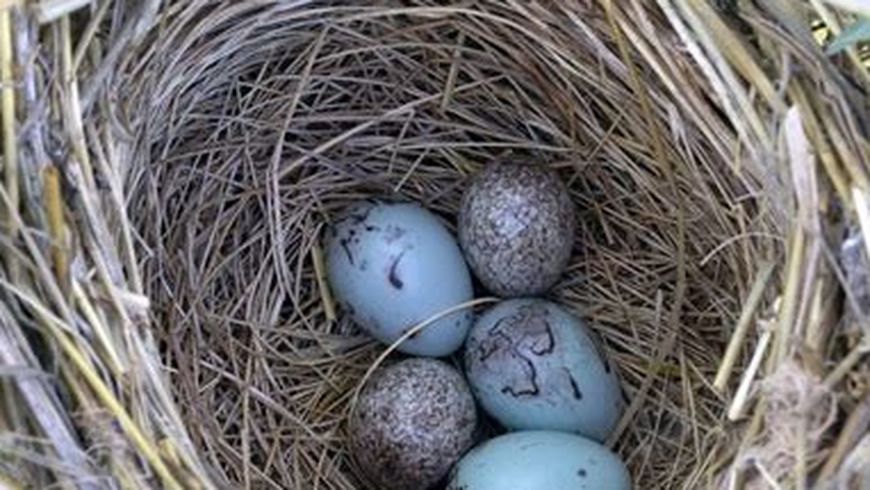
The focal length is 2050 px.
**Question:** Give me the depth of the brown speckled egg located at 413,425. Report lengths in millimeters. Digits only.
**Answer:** 306

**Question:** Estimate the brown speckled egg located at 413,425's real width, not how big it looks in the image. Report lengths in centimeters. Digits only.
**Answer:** 1.8

